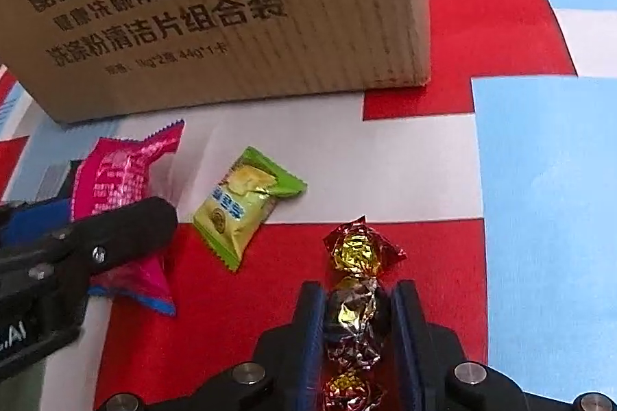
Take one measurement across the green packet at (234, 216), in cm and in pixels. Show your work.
Physical size: about 4.2 cm
Endpoints: (210, 246), (278, 165)
Size in pixels = sqrt((278 - 210)^2 + (246 - 165)^2) = 106 px
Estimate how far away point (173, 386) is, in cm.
13.3
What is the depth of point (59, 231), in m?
0.101
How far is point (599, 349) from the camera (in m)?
0.110
